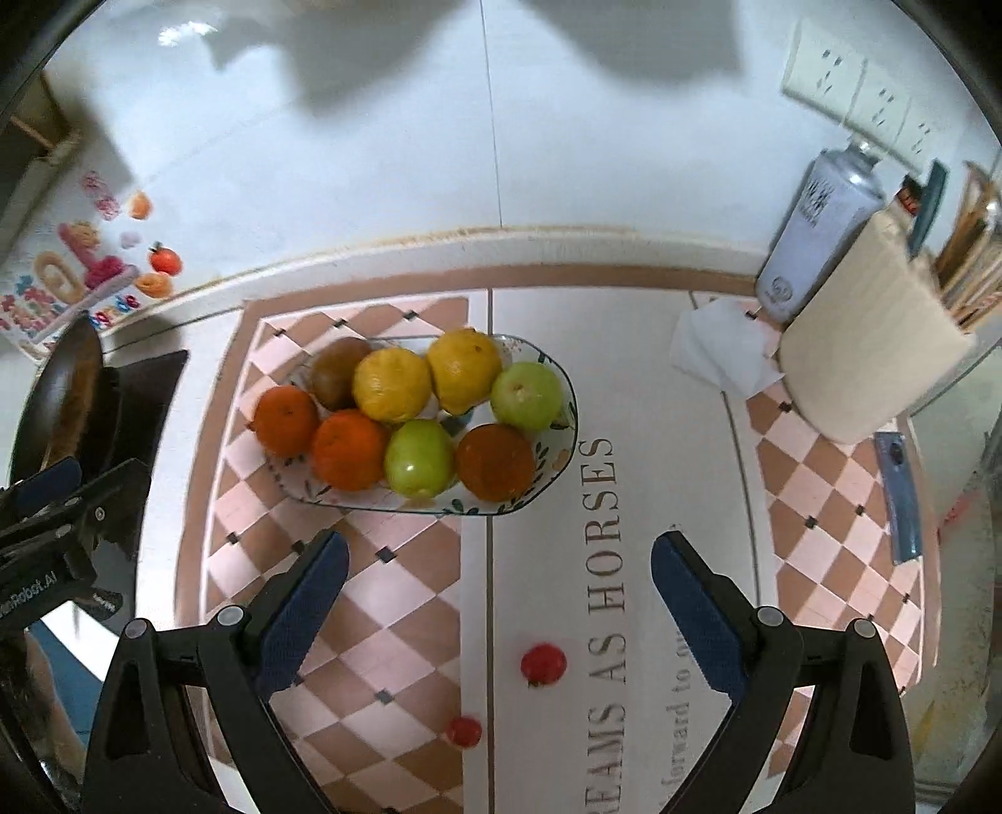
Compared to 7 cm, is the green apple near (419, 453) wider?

no

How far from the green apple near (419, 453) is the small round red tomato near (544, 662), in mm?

About 171 mm, straight-line.

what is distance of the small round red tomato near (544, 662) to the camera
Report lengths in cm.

23.0 cm from the camera.

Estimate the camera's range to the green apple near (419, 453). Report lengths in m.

I'd estimate 0.263 m.

